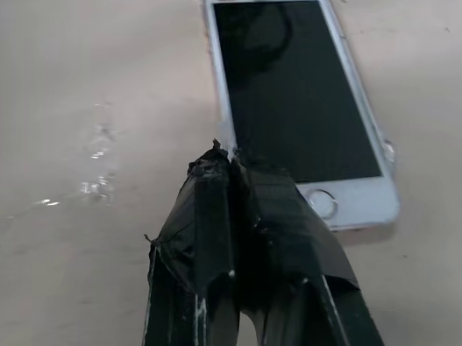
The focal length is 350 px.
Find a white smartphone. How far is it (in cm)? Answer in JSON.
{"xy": [346, 170], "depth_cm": 12.7}
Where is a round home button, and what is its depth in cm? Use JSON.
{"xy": [323, 201], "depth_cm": 12.3}
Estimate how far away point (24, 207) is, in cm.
13.6
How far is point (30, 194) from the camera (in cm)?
13.7
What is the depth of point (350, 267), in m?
0.06
